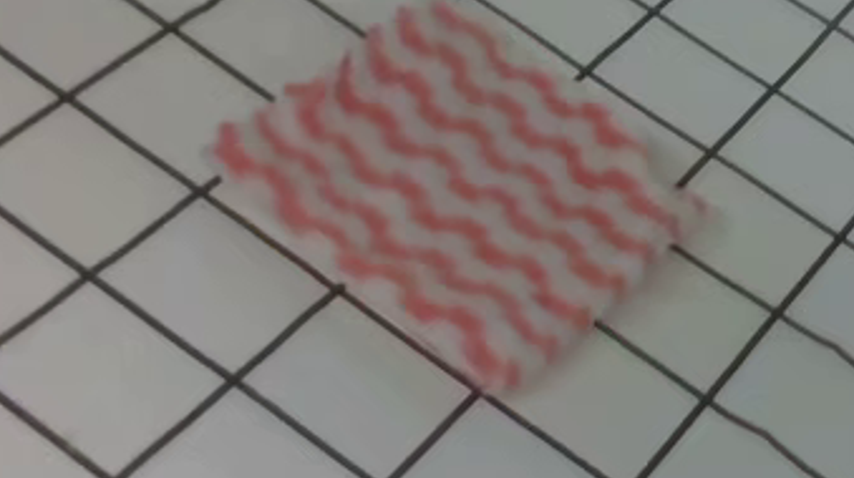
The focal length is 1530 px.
> Determine the physical width of the small pink-and-white wavy-striped rectangular cloth. In inches, please.
4.2 inches wide.
